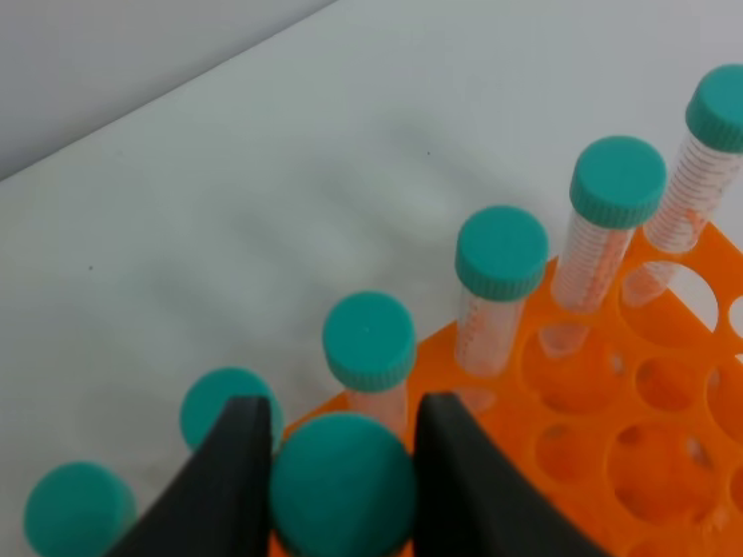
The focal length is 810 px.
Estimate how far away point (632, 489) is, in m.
0.247
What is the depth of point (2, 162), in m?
0.357
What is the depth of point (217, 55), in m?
0.382
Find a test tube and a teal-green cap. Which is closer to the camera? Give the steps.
Test tube: pixel (619, 174), depth ≈ 18.5 cm
Teal-green cap: pixel (344, 481), depth ≈ 10.6 cm
Depths: 10.6 < 18.5
Answer: teal-green cap
